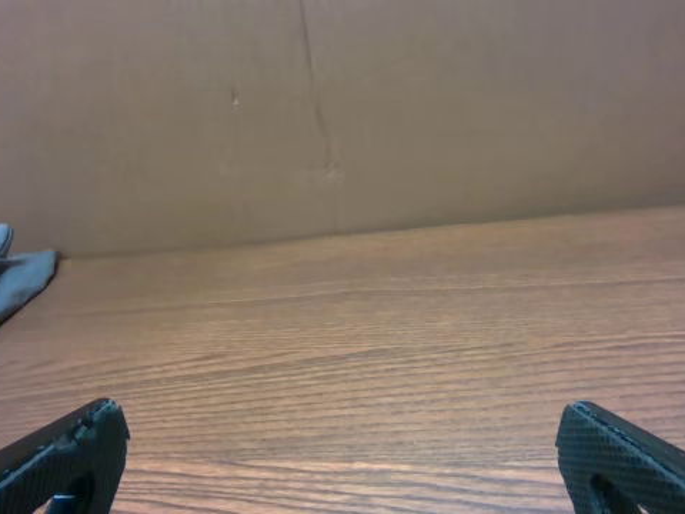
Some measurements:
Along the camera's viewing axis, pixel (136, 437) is 36 centimeters out.
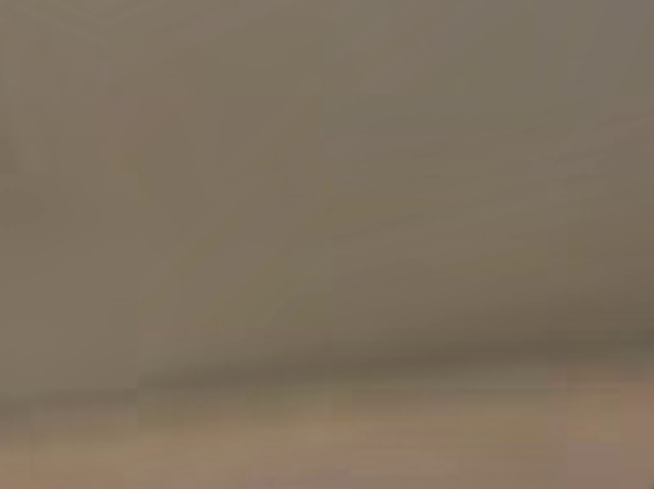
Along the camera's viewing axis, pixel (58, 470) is 66 centimeters out.
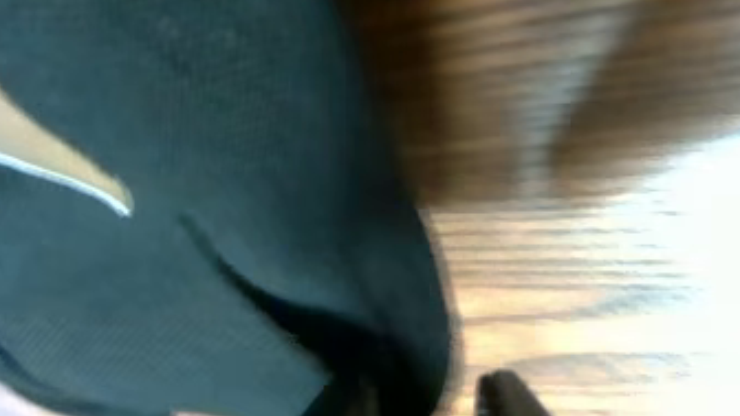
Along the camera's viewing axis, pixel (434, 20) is 9 centimeters out.
